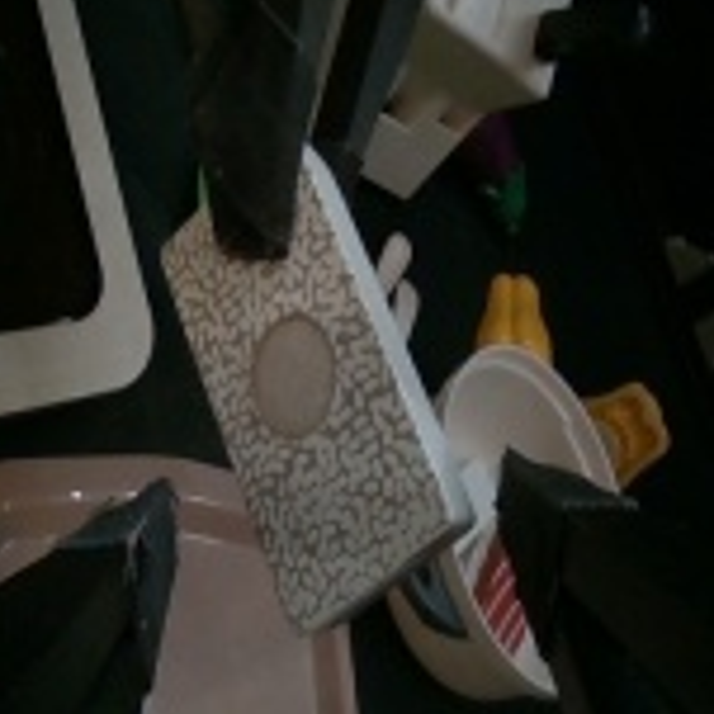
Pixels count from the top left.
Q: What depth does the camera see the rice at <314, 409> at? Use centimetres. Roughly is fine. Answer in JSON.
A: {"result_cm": 15}
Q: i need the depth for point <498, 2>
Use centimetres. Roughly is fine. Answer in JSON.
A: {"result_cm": 31}
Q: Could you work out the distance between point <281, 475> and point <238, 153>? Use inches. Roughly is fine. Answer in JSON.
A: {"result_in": 2}
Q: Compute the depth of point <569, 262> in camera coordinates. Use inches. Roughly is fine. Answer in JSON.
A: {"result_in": 19}
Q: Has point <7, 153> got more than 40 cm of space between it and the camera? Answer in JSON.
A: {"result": false}
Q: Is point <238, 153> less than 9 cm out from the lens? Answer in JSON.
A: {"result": false}
